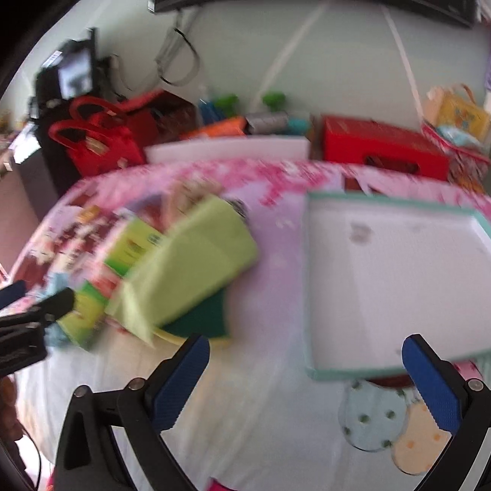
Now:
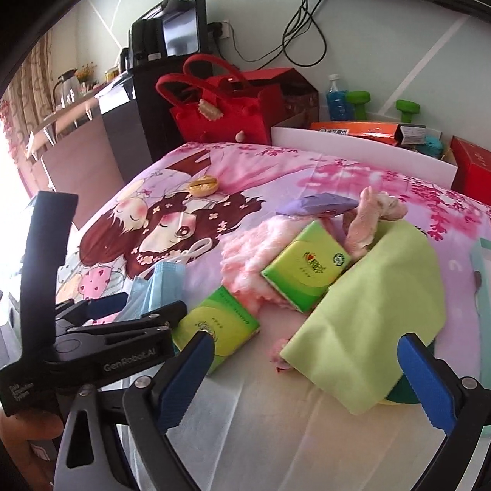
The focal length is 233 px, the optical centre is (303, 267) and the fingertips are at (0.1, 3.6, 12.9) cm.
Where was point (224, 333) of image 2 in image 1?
[88, 312]
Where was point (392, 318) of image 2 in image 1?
[174, 271]
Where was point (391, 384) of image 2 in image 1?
[166, 319]
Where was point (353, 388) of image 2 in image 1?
[141, 326]
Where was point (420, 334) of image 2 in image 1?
[203, 280]
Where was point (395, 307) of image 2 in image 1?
[177, 262]
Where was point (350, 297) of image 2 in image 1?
[146, 262]
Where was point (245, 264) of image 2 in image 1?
[98, 260]
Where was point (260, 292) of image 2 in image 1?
[107, 277]
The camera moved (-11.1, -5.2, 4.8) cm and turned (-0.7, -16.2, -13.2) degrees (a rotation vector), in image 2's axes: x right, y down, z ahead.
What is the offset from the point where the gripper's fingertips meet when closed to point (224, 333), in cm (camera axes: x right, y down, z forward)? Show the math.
Match in image 1: (88, 312)
Lens distortion: too large to triangulate
Depth by eye ≈ 16.4 cm
Right of the camera ≈ -6.0 cm
Down from the camera ≈ 5.0 cm
Offset = (right, down, depth) - fingertips = (-6.0, 5.0, 16.4) - (0.1, 3.6, 12.9) = (-6.1, 1.4, 3.5) cm
Is that point where the fingertips would close? no
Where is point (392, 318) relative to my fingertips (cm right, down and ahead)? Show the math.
Match in image 1: (174, 271)
Lens distortion: too large to triangulate
Depth by eye ≈ 14.2 cm
Right of the camera ≈ 5.8 cm
Down from the camera ≈ 3.4 cm
Offset = (right, down, depth) - fingertips = (5.8, 3.4, 14.2) - (0.1, 3.6, 12.9) = (5.7, -0.2, 1.3) cm
Is that point where the fingertips would close? no
